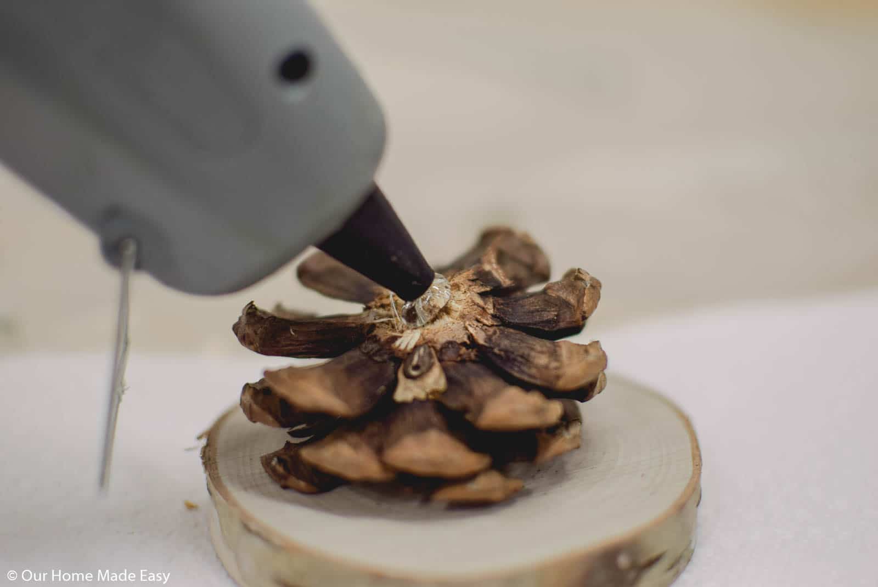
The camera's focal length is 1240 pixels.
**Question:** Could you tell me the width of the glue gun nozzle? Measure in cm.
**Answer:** Around 1.0 centimeters across.

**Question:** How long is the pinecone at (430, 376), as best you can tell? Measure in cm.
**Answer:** 5.6 centimeters.

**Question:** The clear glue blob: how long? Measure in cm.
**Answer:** It's 1.0 centimeters long.

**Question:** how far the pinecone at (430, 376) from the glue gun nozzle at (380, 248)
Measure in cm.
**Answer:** That's roughly 2.1 centimeters.

